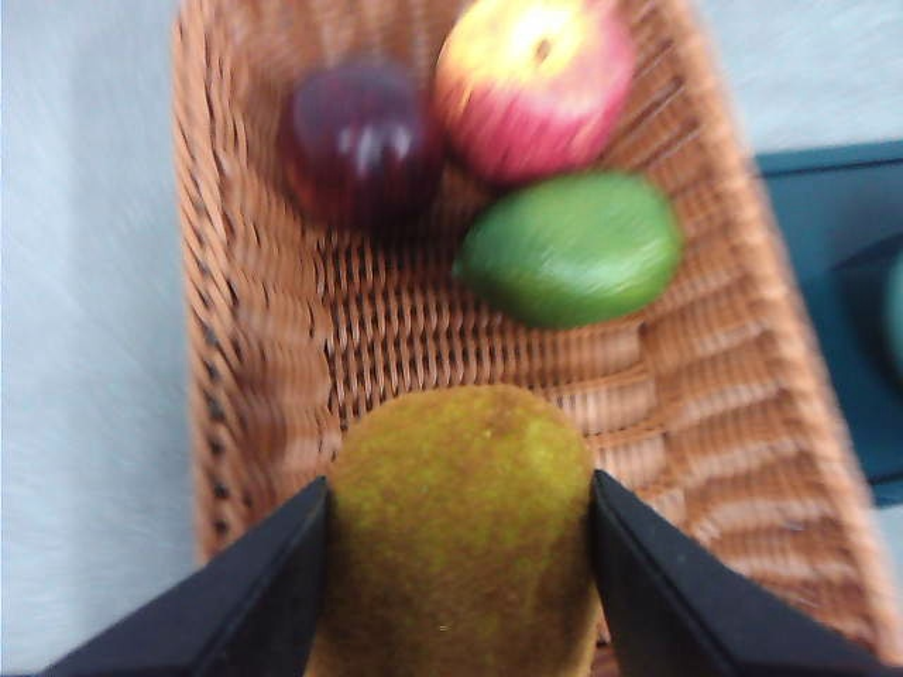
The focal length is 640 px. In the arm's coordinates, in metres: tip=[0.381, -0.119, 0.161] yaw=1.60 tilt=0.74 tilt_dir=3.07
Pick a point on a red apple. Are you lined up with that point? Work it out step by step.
Red apple: pixel (536, 85)
Spot straight below the gripper: (467, 493)
Error right in the picture ≈ 0.028 m
Error up in the picture ≈ 0.141 m
Picture right, in the arm's axes = (cos(yaw), sin(yaw)) = (cos(1.60), sin(1.60)) = (-0.029, 1.000)
Picture up, in the arm's axes = (-sin(yaw), cos(yaw)) = (-1.000, -0.029)
Move = error right × picture right + error up × picture up = 0.028 × (-0.029, 1.000) + 0.141 × (-1.000, -0.029) = (-0.142, 0.024) m
Goal = tip + move = (0.381, -0.119) + (-0.142, 0.024) = (0.239, -0.095) m
Length of the move = √((-0.142)² + 0.024²) = 0.144 m
Lined up (within 0.02 m)? 0.144 ≥ 0.02, so no
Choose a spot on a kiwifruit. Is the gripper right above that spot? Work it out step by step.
Kiwifruit: pixel (459, 529)
Spot straight below the gripper: (467, 493)
Error right in the picture ≈ -0.003 m
Error up in the picture ≈ -0.008 m
Picture right, in the arm's axes = (cos(yaw), sin(yaw)) = (cos(1.60), sin(1.60)) = (-0.029, 1.000)
Picture up, in the arm's axes = (-sin(yaw), cos(yaw)) = (-1.000, -0.029)
Move = error right × picture right + error up × picture up = -0.003 × (-0.029, 1.000) + (-0.008) × (-1.000, -0.029) = (0.008, -0.003) m
Goal = tip + move = (0.381, -0.119) + (0.008, -0.003) = (0.389, -0.122) m
Length of the move = √(0.008² + (-0.003)²) = 0.009 m
Lined up (within 0.02 m)? 0.009 < 0.02, so yes
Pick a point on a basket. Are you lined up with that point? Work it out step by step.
Basket: pixel (706, 409)
Spot straight below the gripper: (467, 493)
Error right in the picture ≈ 0.097 m
Error up in the picture ≈ 0.044 m
Picture right, in the arm's axes = (cos(yaw), sin(yaw)) = (cos(1.60), sin(1.60)) = (-0.029, 1.000)
Picture up, in the arm's axes = (-sin(yaw), cos(yaw)) = (-1.000, -0.029)
Move = error right × picture right + error up × picture up = 0.097 × (-0.029, 1.000) + 0.044 × (-1.000, -0.029) = (-0.047, 0.096) m
Goal = tip + move = (0.381, -0.119) + (-0.047, 0.096) = (0.334, -0.023) m
Length of the move = √((-0.047)² + 0.096²) = 0.107 m
Lined up (within 0.02 m)? 0.107 ≥ 0.02, so no
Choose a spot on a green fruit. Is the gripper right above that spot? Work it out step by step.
Green fruit: pixel (572, 250)
Spot straight below the gripper: (467, 493)
Error right in the picture ≈ 0.043 m
Error up in the picture ≈ 0.090 m
Picture right, in the arm's axes = (cos(yaw), sin(yaw)) = (cos(1.60), sin(1.60)) = (-0.029, 1.000)
Picture up, in the arm's axes = (-sin(yaw), cos(yaw)) = (-1.000, -0.029)
Move = error right × picture right + error up × picture up = 0.043 × (-0.029, 1.000) + 0.090 × (-1.000, -0.029) = (-0.091, 0.040) m
Goal = tip + move = (0.381, -0.119) + (-0.091, 0.040) = (0.290, -0.079) m
Length of the move = √((-0.091)² + 0.040²) = 0.099 m
Lined up (within 0.02 m)? 0.099 ≥ 0.02, so no
